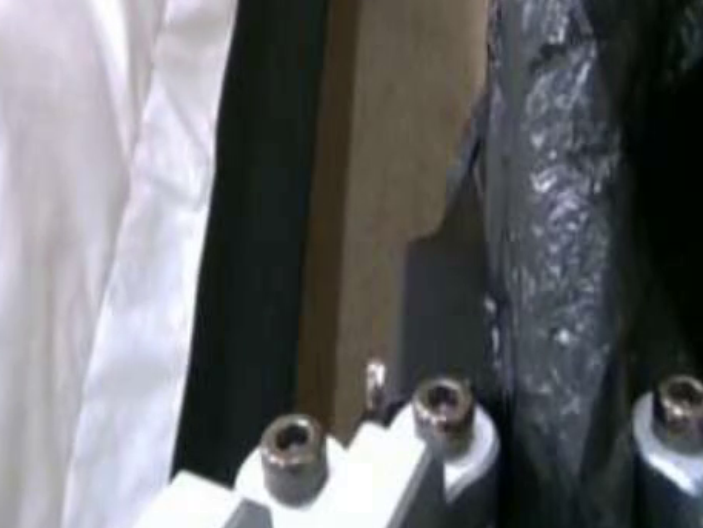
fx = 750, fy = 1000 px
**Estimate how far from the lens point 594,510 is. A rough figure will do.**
approximately 0.09 metres

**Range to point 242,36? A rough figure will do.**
approximately 0.45 metres

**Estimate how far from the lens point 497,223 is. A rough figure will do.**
approximately 0.11 metres

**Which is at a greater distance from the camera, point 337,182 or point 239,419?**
point 337,182

